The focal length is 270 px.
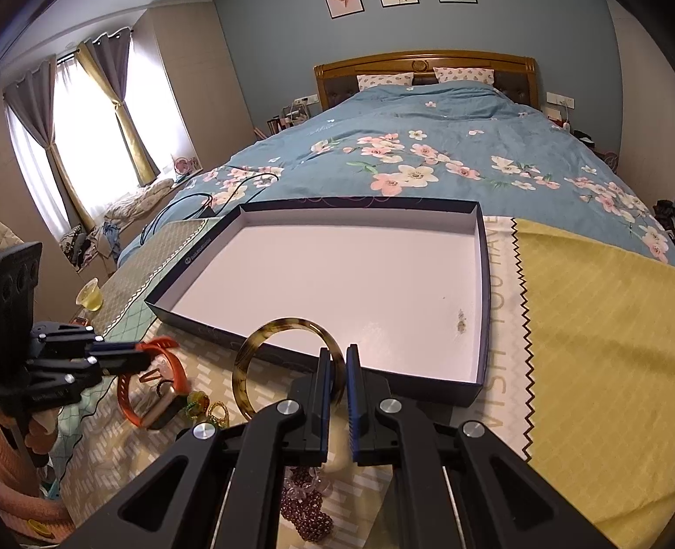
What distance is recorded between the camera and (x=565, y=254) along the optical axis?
187 mm

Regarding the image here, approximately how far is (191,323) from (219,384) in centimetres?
5.4

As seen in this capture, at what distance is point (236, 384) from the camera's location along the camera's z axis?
0.410 feet

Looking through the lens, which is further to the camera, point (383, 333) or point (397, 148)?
point (397, 148)

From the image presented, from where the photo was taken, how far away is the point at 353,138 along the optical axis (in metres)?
0.743

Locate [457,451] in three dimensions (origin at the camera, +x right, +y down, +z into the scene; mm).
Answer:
(35, 51, 60)

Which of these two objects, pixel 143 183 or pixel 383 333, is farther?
pixel 143 183

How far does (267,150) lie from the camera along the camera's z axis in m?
1.136

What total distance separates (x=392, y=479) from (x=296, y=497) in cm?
5.4

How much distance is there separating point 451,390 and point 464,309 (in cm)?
7.7

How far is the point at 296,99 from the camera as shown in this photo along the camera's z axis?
220.6 centimetres

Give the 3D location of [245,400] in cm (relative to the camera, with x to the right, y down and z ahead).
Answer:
(-4.8, 6.5, 12.3)

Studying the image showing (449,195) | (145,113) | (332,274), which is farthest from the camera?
(145,113)

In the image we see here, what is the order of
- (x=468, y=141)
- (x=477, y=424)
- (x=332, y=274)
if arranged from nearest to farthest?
1. (x=477, y=424)
2. (x=332, y=274)
3. (x=468, y=141)

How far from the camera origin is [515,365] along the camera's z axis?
5.46 inches

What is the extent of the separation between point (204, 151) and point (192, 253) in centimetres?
243.9

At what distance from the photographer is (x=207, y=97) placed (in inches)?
77.54

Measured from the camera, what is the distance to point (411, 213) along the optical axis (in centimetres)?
26.4

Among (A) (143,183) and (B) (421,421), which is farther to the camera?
(A) (143,183)

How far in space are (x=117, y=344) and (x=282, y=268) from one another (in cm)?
17.2

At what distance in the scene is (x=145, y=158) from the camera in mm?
1844

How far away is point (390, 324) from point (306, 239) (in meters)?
0.148

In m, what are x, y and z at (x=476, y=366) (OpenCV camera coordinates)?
(0.085, 0.055, 0.143)
